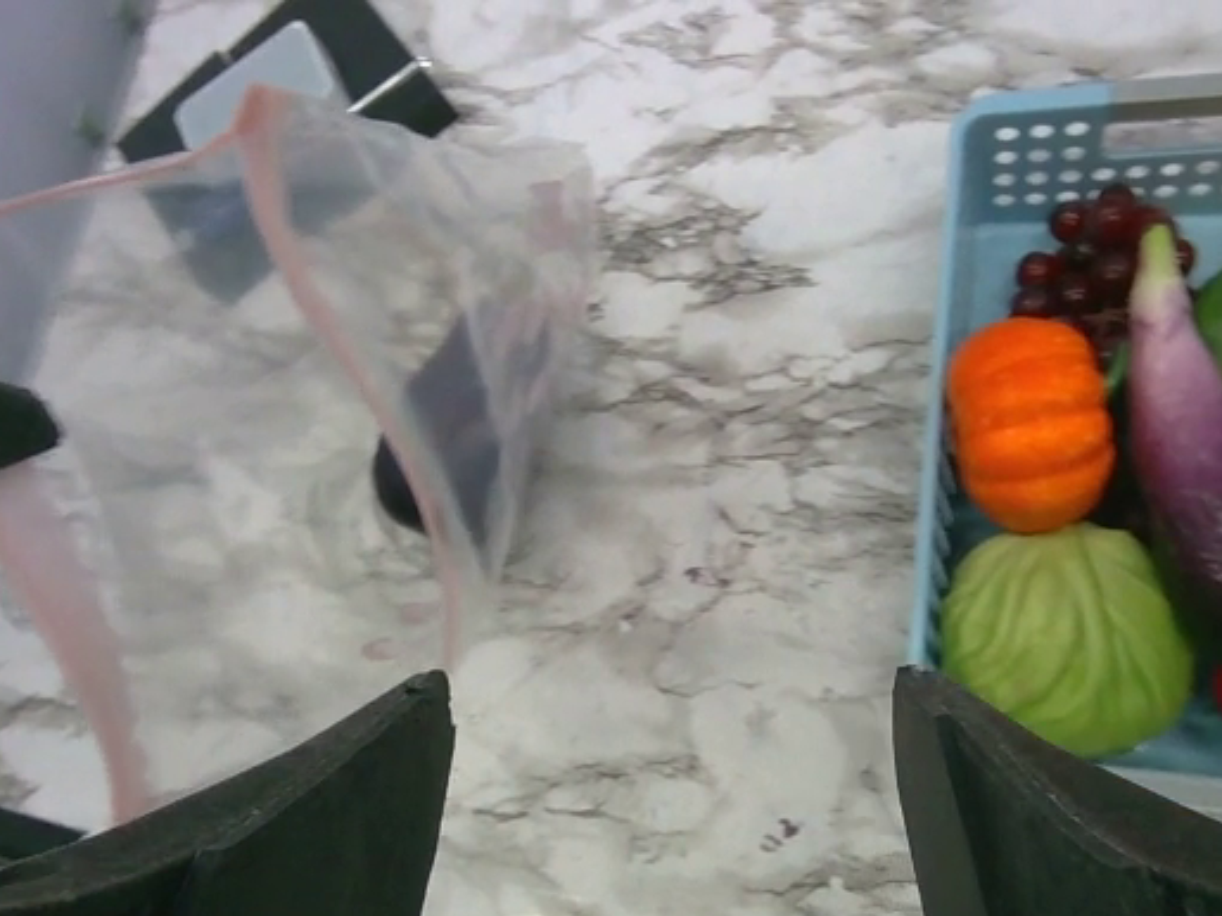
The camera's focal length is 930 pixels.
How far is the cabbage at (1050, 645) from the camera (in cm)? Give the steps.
Actual size ≈ 8.8 cm
Endpoints: (942, 661), (1177, 627)
Size in the image = √((1177 - 942)² + (661 - 627)²) = 237 px
Depth = focal length · actual size / size in the image = 930 · 8.8 / 237 = 34.5 cm
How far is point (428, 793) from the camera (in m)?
0.136
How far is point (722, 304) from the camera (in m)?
0.516
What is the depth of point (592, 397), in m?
0.527
